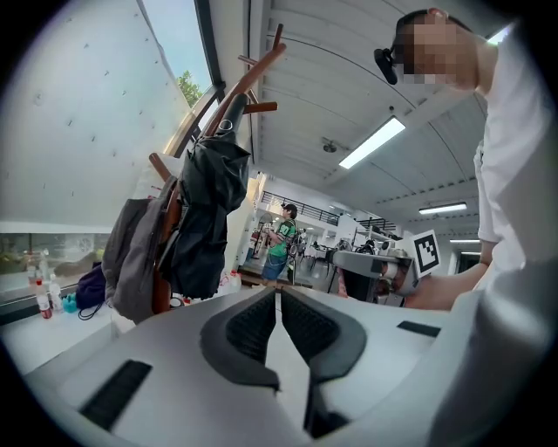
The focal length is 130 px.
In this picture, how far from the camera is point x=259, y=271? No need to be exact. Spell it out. two hundred ninety centimetres
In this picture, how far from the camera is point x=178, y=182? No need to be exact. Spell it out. sixteen centimetres
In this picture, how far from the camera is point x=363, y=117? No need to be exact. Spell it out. one hundred twenty-seven centimetres
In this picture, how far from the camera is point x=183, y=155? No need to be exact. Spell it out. one hundred twelve centimetres
